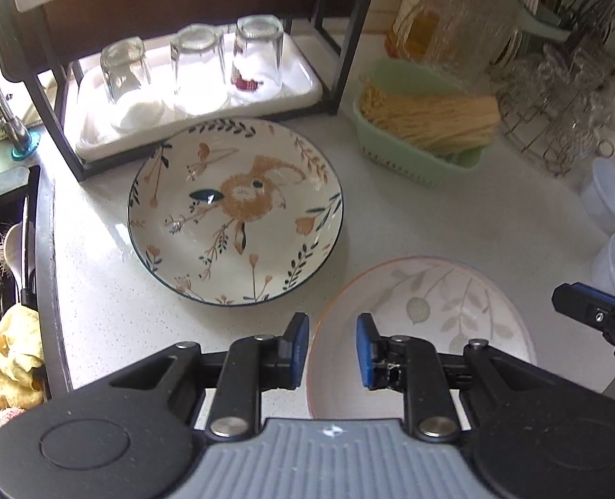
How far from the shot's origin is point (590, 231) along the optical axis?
1.265ft

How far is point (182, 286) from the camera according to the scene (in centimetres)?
25.5

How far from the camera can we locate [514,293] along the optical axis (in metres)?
0.323

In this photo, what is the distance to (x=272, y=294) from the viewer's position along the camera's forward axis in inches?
10.41

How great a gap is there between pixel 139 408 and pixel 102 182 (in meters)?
0.315

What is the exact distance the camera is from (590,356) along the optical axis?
0.992ft

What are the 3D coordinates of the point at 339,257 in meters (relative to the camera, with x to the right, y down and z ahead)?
(0.028, 0.007, 0.312)

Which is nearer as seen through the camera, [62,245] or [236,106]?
[62,245]

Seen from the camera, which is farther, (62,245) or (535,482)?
(62,245)

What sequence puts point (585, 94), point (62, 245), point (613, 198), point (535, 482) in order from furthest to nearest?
point (613, 198), point (585, 94), point (62, 245), point (535, 482)

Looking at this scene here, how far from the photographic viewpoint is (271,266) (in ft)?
0.960

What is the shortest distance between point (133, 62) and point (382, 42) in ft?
1.232

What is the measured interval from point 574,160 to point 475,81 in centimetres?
24.9

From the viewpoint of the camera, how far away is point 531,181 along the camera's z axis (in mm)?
399

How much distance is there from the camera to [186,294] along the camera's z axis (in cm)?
24.7

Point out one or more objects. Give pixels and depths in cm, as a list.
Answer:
- larger rabbit-pattern plate (236, 210): 30.9 cm

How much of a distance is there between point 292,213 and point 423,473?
0.918 ft

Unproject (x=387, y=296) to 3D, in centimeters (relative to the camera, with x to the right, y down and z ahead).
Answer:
(6.3, 3.7, 27.5)
